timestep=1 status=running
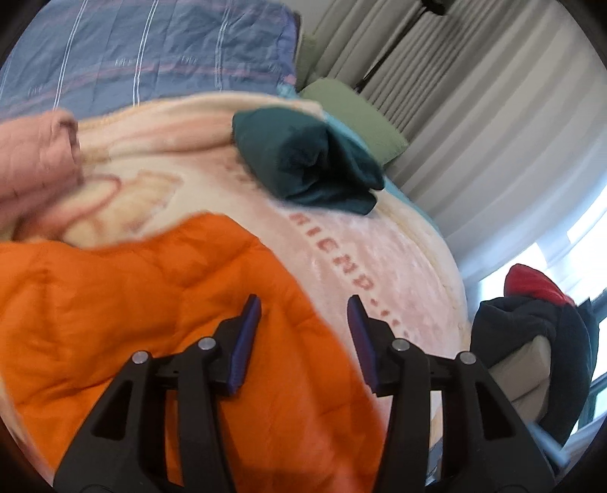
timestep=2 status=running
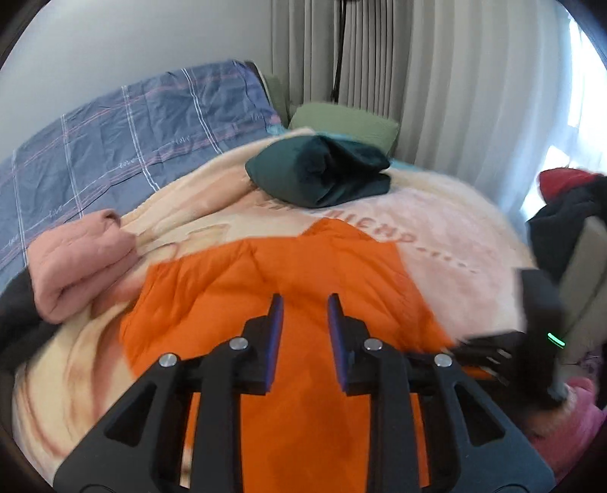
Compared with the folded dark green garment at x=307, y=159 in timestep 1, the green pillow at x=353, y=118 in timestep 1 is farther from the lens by 507 mm.
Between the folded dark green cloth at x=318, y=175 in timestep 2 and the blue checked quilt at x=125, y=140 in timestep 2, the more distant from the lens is the blue checked quilt.
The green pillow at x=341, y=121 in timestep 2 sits 916 mm from the camera.
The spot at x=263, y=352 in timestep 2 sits 72 mm from the camera.
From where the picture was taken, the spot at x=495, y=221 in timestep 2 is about 387 mm away.
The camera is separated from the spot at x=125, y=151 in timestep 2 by 658 mm.
